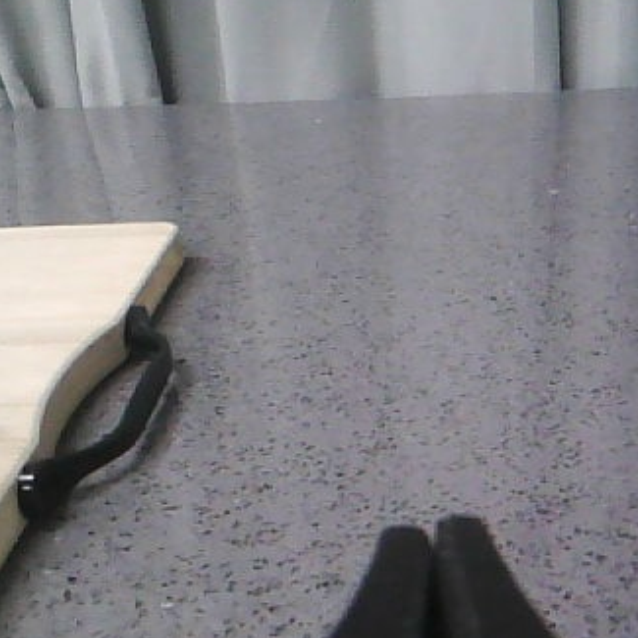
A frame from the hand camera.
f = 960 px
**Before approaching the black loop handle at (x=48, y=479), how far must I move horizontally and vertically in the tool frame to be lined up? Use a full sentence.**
The in-plane displacement from the gripper axis to the black loop handle at (x=48, y=479) amounts to 104 millimetres to the left and 57 millimetres down.

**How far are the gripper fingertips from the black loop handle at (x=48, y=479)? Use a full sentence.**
The Euclidean distance from the gripper fingertips to the black loop handle at (x=48, y=479) is 176 millimetres.

